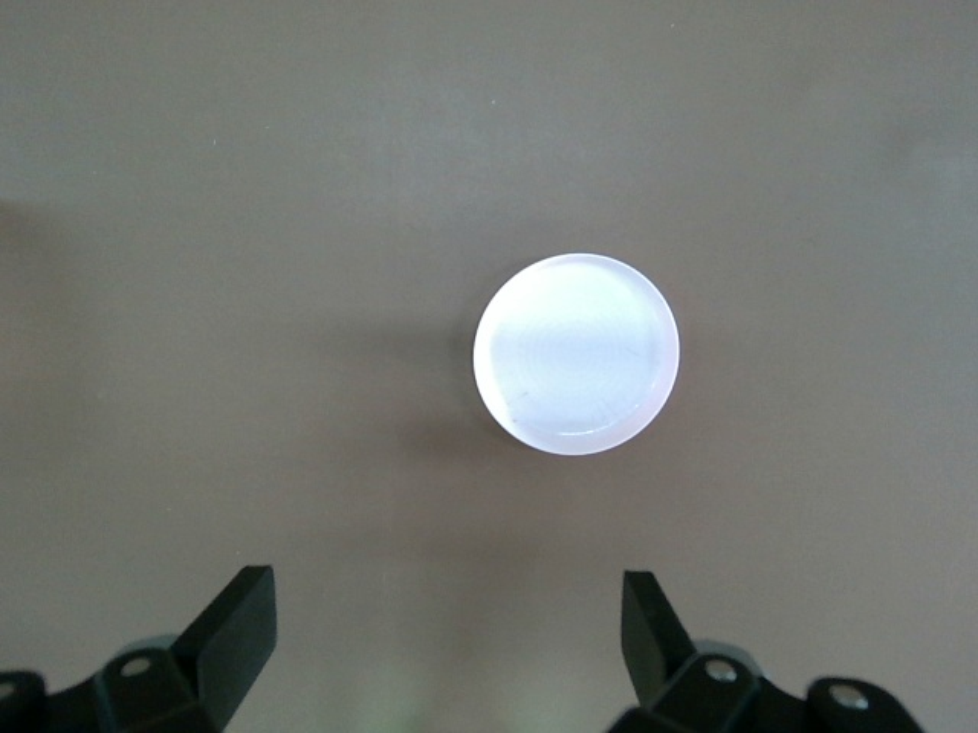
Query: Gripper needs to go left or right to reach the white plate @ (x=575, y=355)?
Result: right
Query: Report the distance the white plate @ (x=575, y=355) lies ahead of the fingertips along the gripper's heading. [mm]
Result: 387 millimetres
